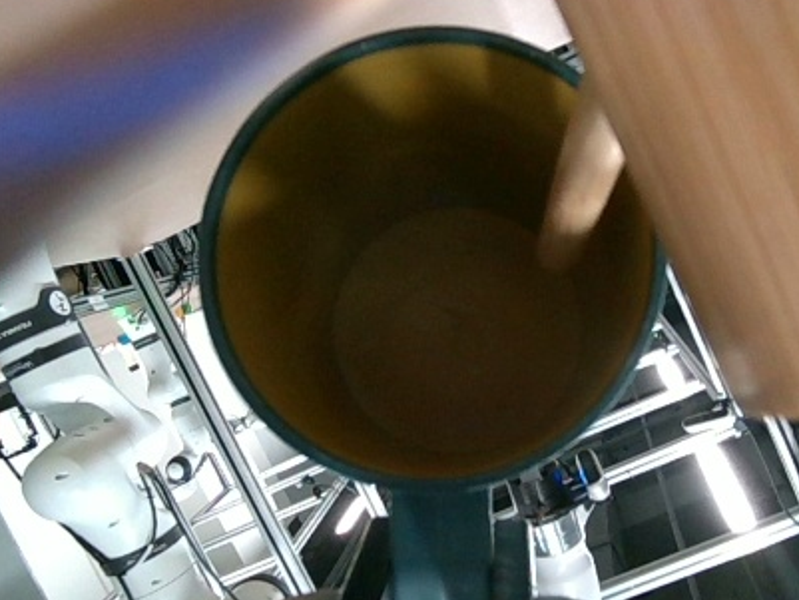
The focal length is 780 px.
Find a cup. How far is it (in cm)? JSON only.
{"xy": [391, 323], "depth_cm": 16.8}
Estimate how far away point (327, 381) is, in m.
0.158
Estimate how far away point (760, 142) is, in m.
0.073
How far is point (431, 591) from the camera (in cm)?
13.5
